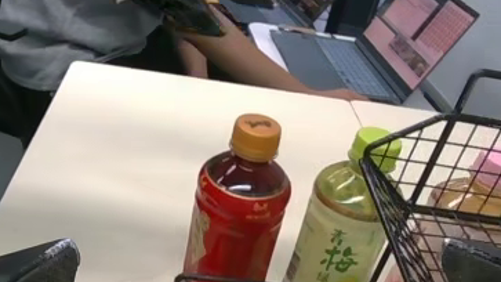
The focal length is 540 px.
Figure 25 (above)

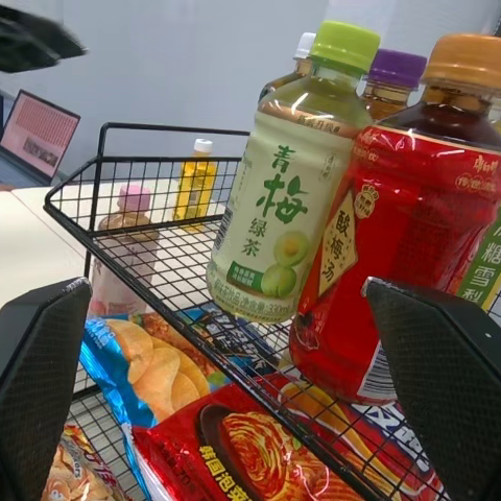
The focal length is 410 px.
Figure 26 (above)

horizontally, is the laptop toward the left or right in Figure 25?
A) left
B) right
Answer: B
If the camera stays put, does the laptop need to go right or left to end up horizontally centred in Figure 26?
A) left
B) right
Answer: B
